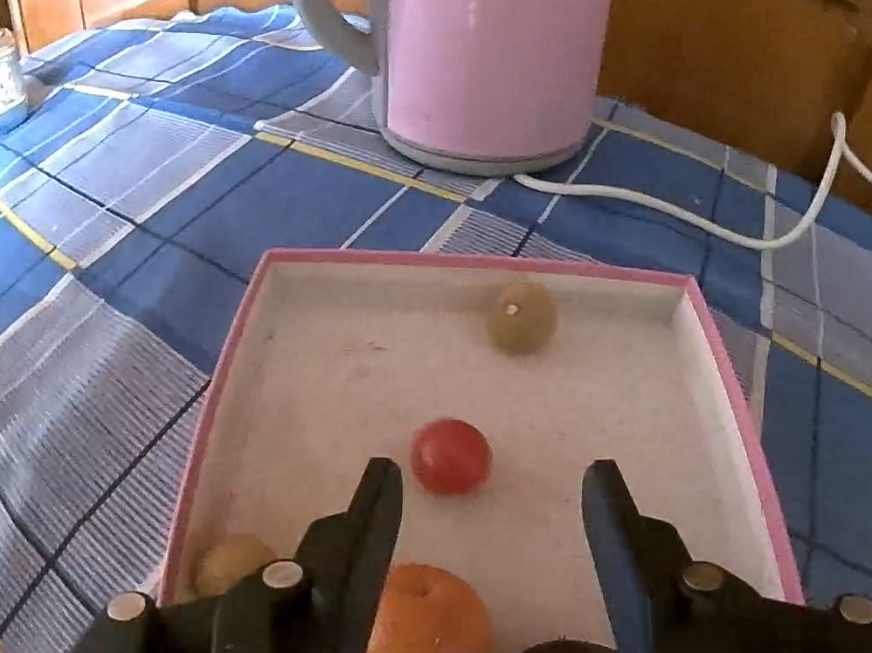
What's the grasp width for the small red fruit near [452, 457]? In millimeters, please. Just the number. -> 26
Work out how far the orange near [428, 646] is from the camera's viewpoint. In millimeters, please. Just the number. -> 117
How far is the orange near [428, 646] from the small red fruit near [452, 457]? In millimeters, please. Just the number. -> 66
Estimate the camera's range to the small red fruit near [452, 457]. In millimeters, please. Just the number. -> 171
